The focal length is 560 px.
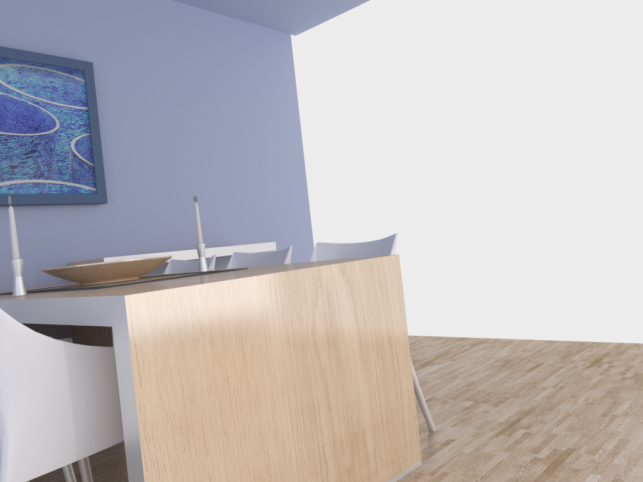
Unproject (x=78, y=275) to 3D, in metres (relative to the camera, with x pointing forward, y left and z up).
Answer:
(2.07, 0.90, -0.13)

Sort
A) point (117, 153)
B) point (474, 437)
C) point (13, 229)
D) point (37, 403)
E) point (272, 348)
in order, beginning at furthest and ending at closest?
point (117, 153) > point (474, 437) > point (13, 229) > point (272, 348) > point (37, 403)

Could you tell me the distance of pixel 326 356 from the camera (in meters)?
1.59

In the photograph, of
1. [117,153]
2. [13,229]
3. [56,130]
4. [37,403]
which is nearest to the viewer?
[37,403]

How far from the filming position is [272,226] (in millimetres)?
4648

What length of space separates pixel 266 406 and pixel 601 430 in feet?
4.37

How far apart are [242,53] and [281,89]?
0.48 m

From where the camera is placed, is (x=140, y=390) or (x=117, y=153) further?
(x=117, y=153)

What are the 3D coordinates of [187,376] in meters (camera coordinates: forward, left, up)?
(1.25, 0.30, -0.31)

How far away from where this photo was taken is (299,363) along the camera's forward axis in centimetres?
151

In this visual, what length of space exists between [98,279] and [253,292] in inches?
38.4

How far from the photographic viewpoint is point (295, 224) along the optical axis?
485cm

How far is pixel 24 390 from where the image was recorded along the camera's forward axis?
115 centimetres

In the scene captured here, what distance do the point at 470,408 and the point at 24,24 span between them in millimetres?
3281

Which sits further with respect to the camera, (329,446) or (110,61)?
(110,61)

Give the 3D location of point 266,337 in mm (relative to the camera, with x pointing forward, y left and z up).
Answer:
(1431, 141, -248)

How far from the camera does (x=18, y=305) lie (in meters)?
1.57

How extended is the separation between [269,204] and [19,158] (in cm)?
197

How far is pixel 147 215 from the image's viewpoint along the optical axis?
3808 millimetres

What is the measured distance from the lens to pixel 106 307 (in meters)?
1.22

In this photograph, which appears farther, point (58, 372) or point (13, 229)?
point (13, 229)

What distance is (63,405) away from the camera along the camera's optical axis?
1198mm

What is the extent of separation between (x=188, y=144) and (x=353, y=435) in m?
2.98
